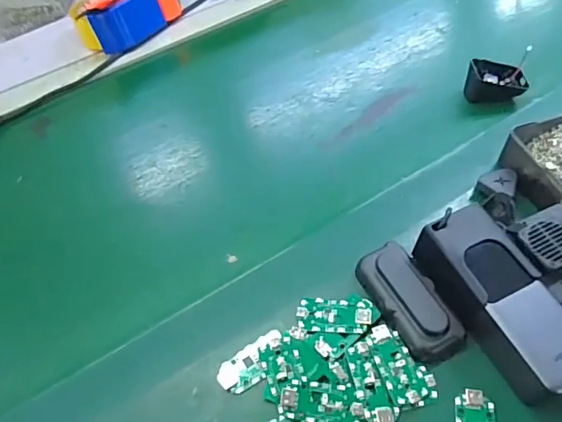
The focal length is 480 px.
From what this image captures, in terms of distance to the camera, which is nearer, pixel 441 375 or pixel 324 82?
pixel 441 375

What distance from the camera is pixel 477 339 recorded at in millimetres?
401

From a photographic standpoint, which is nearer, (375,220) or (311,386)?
(311,386)

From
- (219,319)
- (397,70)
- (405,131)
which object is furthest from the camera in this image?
(397,70)

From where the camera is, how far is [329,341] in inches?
16.12

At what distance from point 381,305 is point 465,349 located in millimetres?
77

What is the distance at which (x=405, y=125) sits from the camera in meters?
0.56

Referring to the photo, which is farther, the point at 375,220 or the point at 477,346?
the point at 375,220

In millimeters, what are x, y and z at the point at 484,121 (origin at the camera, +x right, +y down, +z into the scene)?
(237, -104, 563)

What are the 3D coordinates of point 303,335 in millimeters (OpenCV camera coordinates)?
(20, 107, 412)

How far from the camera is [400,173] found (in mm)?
531

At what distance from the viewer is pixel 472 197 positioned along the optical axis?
499mm

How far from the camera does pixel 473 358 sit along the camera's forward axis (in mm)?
403

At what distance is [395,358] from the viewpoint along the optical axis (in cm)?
40.0

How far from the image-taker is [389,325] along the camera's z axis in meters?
0.42

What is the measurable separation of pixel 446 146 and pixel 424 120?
4.6cm

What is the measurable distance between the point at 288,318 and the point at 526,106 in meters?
0.39

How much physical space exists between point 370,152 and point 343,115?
68mm

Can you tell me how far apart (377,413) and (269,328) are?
113 mm

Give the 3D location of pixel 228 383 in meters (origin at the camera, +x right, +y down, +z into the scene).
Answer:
(-0.043, 0.143, 0.398)

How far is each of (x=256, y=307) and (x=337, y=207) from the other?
15.3 centimetres

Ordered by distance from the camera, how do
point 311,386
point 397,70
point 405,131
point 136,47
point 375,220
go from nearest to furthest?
1. point 311,386
2. point 375,220
3. point 405,131
4. point 397,70
5. point 136,47

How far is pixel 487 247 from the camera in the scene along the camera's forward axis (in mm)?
402
